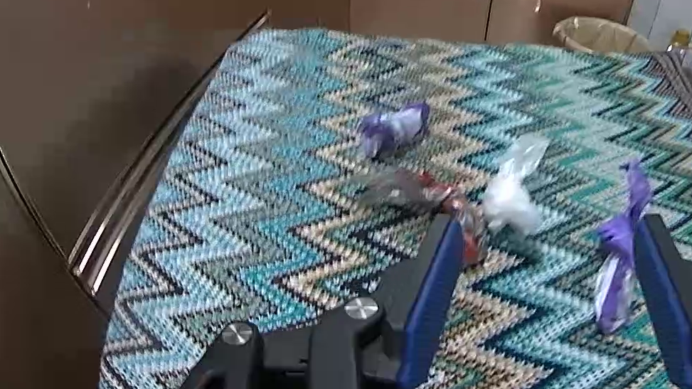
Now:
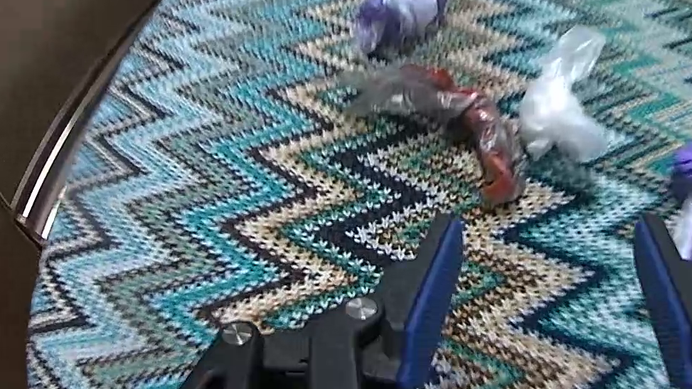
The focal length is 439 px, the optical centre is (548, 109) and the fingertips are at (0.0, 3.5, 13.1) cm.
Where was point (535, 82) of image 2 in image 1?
[494, 179]
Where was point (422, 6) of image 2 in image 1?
[410, 121]
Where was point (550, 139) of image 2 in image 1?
[504, 220]
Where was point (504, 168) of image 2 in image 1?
[470, 241]
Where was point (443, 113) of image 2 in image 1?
[427, 203]
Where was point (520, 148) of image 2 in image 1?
[482, 226]
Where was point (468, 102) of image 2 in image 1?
[445, 195]
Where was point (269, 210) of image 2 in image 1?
[307, 270]
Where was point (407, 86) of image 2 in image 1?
[400, 185]
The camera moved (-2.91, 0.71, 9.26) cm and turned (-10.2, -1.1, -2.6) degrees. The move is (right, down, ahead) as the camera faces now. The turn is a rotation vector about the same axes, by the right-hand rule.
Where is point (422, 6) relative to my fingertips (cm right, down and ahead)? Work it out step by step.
In image 1: (410, 121)
Lens distortion: too large to triangulate
Depth ~ 27.4 cm
Right of the camera ~ -8.2 cm
Down from the camera ~ -6.8 cm
Offset = (right, down, depth) - fingertips = (-8.2, -6.8, 27.4) - (0.0, 3.5, 13.1) = (-8.2, -10.3, 14.3) cm
Between the fingers? no
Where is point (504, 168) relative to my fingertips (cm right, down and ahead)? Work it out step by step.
In image 1: (470, 241)
Lens distortion: too large to triangulate
Depth ~ 20.6 cm
Right of the camera = (x - centre x) * depth / focal length = (504 - 548) * 20.6 / 439 = -2.1 cm
Down from the camera = (y - centre y) * depth / focal length = (168 - 109) * 20.6 / 439 = 2.8 cm
Offset = (right, down, depth) - fingertips = (-2.1, 2.8, 20.6) - (0.0, 3.5, 13.1) = (-2.1, -0.7, 7.5) cm
Between the fingers? no
